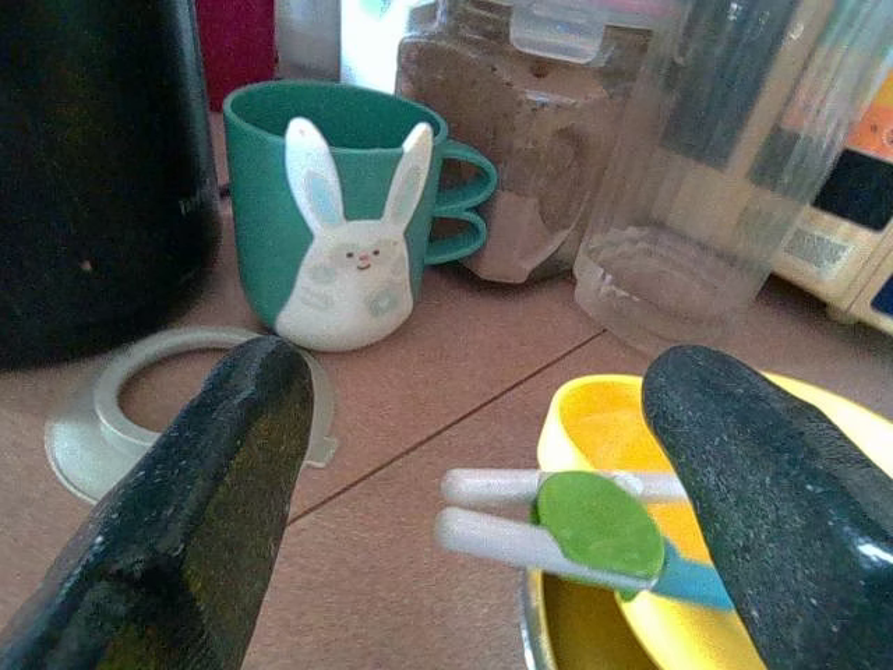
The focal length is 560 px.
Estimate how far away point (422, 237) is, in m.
0.23
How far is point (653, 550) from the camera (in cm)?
10.8
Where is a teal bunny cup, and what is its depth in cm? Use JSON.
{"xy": [343, 210], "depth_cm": 19.1}
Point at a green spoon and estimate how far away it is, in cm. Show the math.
Position in the image: (595, 522)
Opposite edges: (537, 498), (664, 552)
Apparent size = √((664 - 537)² + (552 - 498)²) = 138 px
Physical size ≈ 2.6 cm
Depth = focal length · physical size / apparent size = 560 · 2.6 / 138 = 10.6 cm
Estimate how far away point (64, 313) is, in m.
0.20
